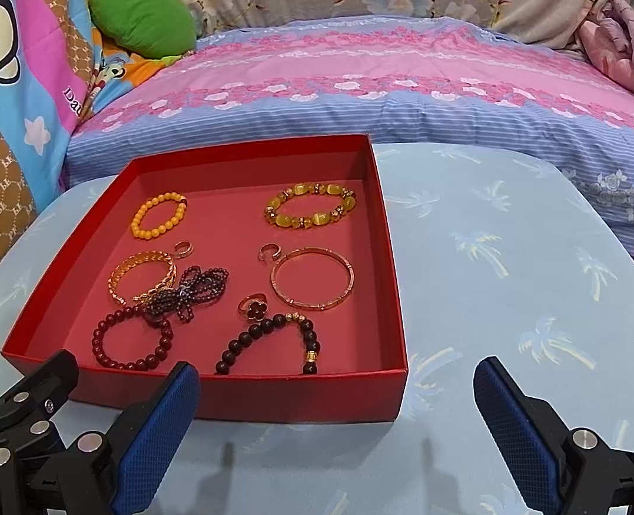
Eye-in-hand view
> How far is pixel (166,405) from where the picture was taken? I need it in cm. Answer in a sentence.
Looking through the camera, pixel (166,405) is about 8.5 cm away.
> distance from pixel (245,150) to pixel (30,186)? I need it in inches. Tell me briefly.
Straight-line distance, pixel (245,150) to pixel (30,186): 13.0 in.
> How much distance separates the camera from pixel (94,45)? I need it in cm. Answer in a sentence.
In camera coordinates, pixel (94,45) has a depth of 61.4 cm.
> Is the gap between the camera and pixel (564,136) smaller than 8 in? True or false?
false
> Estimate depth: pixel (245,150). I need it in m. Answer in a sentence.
The estimated depth of pixel (245,150) from the camera is 0.328 m.
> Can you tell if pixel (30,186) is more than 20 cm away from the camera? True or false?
true
